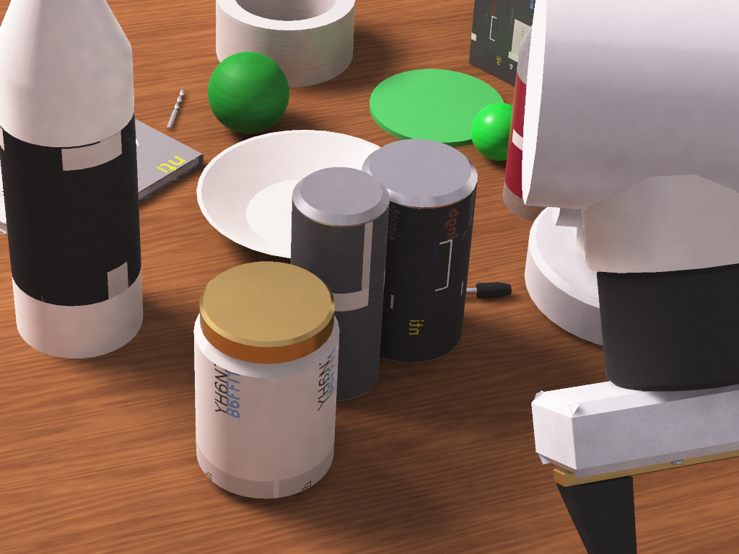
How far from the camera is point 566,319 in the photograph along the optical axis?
42.47 inches

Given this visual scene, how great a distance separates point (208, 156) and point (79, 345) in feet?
0.737

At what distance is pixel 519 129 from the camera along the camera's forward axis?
114.7 centimetres

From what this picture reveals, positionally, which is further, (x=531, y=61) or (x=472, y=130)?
(x=472, y=130)

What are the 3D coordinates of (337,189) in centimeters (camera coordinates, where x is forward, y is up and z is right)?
(96.5, 4.8, -1.7)

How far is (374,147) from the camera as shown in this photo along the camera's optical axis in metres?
1.198

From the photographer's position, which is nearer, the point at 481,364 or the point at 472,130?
the point at 481,364

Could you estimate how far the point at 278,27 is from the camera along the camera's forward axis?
126.7 centimetres

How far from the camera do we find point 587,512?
29.05 inches

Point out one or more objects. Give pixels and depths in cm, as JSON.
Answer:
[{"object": "jar", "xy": [265, 379], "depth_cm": 90.4}]

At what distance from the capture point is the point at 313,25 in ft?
4.172

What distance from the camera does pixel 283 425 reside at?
92.6 centimetres

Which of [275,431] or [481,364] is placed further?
[481,364]

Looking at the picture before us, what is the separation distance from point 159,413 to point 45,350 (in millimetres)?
87

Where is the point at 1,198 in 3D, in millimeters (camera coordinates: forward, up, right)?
(1156, 51, -240)

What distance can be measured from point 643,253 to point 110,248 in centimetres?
39.1

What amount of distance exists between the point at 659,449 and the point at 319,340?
9.22 inches

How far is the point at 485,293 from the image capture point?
110.5 cm
